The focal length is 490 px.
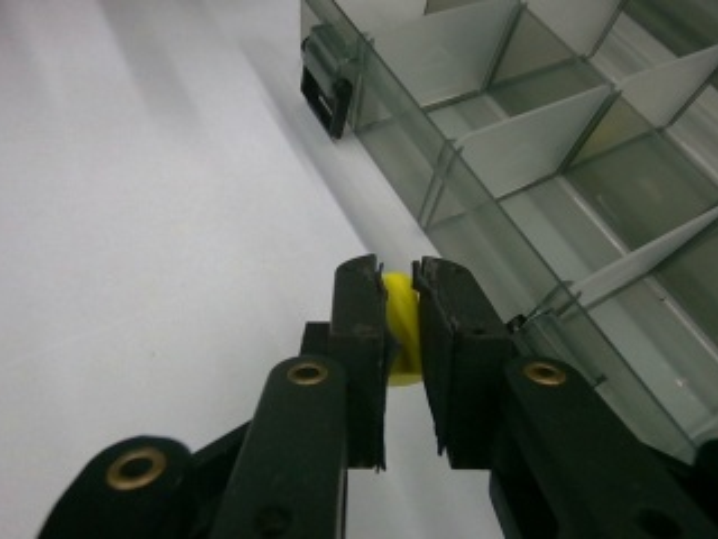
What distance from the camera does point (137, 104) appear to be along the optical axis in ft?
0.60

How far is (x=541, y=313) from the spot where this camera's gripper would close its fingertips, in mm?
36

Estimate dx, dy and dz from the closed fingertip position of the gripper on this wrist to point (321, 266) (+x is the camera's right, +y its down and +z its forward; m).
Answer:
(-0.020, -0.009, 0.045)

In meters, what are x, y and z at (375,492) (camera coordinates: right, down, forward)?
(0.004, 0.058, 0.126)

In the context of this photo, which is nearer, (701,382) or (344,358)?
(344,358)

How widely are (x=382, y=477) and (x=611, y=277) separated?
0.08 metres

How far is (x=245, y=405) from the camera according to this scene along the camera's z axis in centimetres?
13.3

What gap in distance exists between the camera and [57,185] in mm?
160

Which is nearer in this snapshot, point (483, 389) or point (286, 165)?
point (483, 389)

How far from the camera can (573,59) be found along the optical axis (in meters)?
0.16

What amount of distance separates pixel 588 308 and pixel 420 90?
0.325 ft

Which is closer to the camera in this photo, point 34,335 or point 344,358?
point 344,358

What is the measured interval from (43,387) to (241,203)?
7.9cm

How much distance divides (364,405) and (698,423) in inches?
4.81

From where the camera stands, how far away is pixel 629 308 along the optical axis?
16.0 centimetres

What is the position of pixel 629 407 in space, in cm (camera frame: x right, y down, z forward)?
(5.9, 3.0, 10.7)

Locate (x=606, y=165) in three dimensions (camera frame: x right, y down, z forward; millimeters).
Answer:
(84, -36, 165)

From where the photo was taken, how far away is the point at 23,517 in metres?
0.11

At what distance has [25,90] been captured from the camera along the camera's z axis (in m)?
0.18

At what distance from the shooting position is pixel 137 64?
19.2 centimetres

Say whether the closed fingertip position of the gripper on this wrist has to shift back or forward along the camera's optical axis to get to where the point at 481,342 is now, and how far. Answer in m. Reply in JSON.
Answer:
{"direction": "back", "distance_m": 0.038}

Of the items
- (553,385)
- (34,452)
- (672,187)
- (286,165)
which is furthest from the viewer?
(286,165)

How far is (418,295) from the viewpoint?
0.326 ft

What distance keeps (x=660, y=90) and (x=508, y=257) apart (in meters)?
0.10

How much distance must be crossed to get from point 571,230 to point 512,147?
45 mm

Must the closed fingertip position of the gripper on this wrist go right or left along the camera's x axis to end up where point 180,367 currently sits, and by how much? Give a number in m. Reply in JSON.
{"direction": "left", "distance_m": 0.058}

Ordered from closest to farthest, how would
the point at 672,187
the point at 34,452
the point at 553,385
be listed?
the point at 553,385 < the point at 34,452 < the point at 672,187
